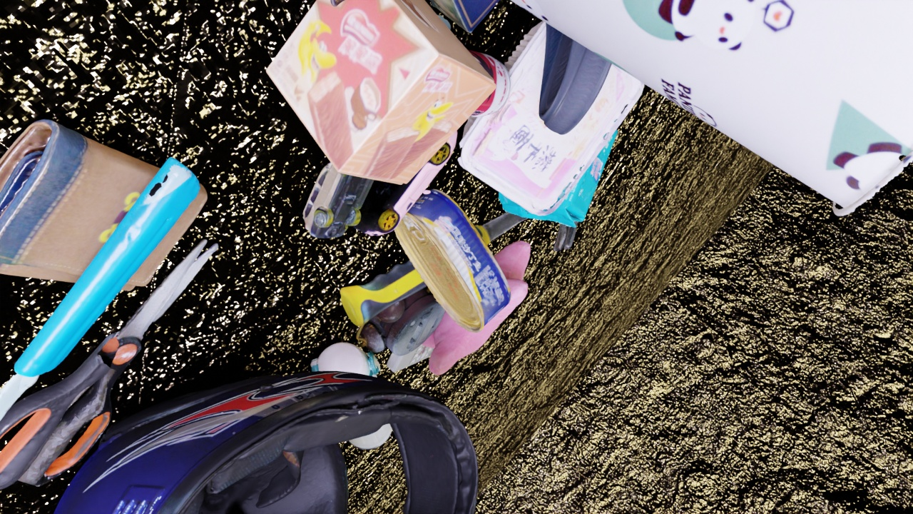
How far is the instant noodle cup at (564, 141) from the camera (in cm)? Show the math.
Edges: (593, 52), (499, 193)
Actual size ≈ 16.4 cm
Apparent size = √((593 - 499)² + (193 - 52)²) = 169 px
Focal length ≈ 650 px
Distance from the camera = focal length · actual size / apparent size = 650 · 16.4 / 169 = 63.1 cm
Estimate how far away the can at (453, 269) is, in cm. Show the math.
Edges: (415, 203), (493, 317)
Actual size ≈ 14.0 cm
Apparent size = √((493 - 415)² + (317 - 203)²) = 138 px
Distance from the camera = focal length · actual size / apparent size = 650 · 14.0 / 138 = 65.9 cm
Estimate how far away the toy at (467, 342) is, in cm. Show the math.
Edges: (530, 252), (430, 372)
Actual size ≈ 19.8 cm
Apparent size = √((530 - 430)² + (372 - 252)²) = 156 px
Distance from the camera = focal length · actual size / apparent size = 650 · 19.8 / 156 = 82.5 cm
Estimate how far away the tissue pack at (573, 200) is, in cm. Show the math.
Edges: (498, 198), (617, 134)
Actual size ≈ 14.7 cm
Apparent size = √((617 - 498)² + (198 - 134)²) = 135 px
Distance from the camera = focal length · actual size / apparent size = 650 · 14.7 / 135 = 70.8 cm
